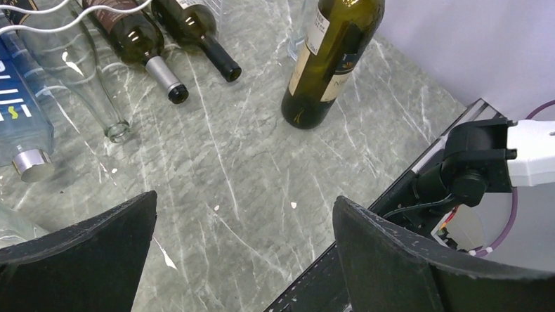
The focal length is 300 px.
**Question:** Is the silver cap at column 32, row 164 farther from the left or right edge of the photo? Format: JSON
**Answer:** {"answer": "right"}

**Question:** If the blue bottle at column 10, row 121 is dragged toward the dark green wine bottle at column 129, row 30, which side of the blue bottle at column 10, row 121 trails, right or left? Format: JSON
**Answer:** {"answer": "left"}

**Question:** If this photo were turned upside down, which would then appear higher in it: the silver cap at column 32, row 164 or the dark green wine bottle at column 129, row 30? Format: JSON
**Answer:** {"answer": "the silver cap"}

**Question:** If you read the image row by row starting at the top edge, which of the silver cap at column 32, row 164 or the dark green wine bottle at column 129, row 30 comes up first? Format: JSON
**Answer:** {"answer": "the dark green wine bottle"}

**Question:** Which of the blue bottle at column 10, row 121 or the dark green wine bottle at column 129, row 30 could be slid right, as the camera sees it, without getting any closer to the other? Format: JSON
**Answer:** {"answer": "the dark green wine bottle"}

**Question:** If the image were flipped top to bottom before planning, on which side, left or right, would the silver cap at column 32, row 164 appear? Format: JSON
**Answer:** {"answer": "left"}

